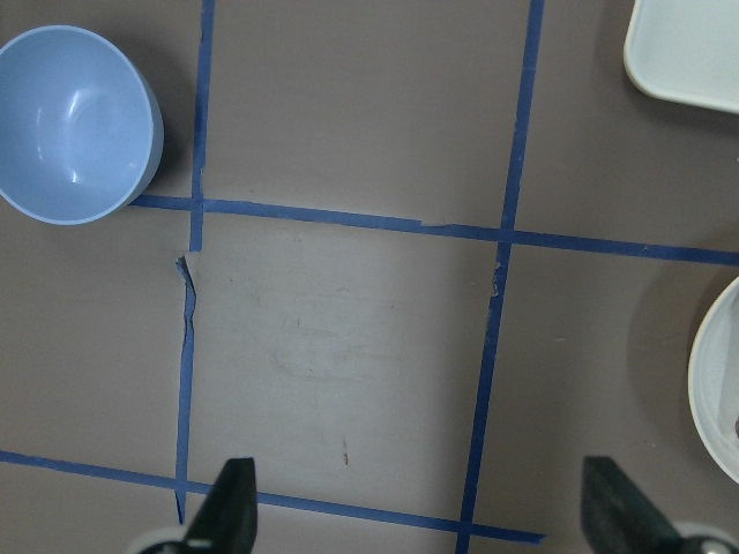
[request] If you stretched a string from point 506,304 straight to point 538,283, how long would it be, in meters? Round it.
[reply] Looks like 0.03 meters.
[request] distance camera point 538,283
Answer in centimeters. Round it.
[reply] It's roughly 40 centimeters from the lens.
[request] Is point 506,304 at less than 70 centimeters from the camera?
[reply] yes
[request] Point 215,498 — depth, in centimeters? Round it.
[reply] Somewhere near 12 centimeters.
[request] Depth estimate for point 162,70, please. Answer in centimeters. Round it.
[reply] I'd say 41 centimeters.
